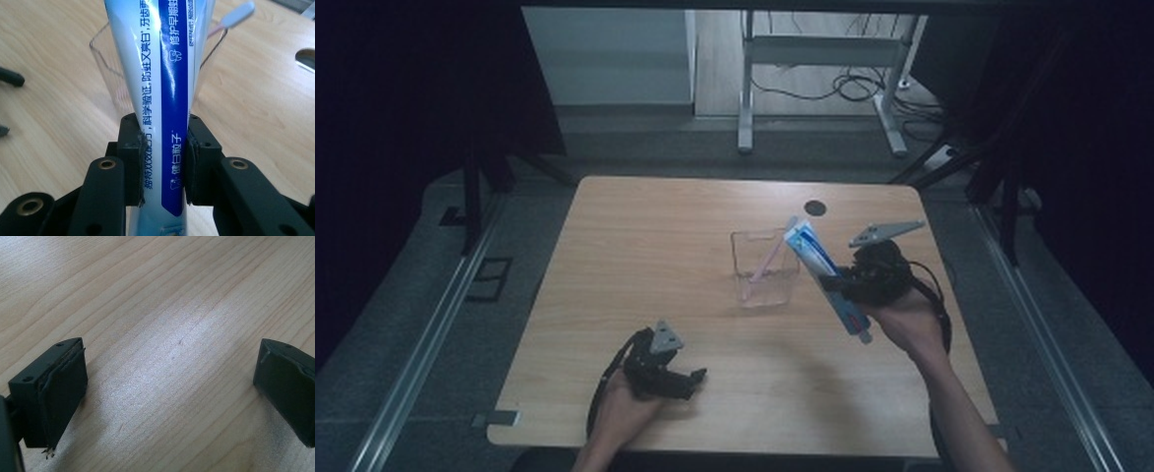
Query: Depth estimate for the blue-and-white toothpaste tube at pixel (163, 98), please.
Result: 3.0 inches.
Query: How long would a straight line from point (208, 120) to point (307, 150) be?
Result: 4.9 inches.
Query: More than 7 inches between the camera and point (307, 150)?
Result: Yep.
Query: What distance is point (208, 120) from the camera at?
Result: 11.6 inches.
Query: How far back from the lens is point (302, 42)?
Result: 14.3 inches.
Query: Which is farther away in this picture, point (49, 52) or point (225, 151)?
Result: Point (49, 52).
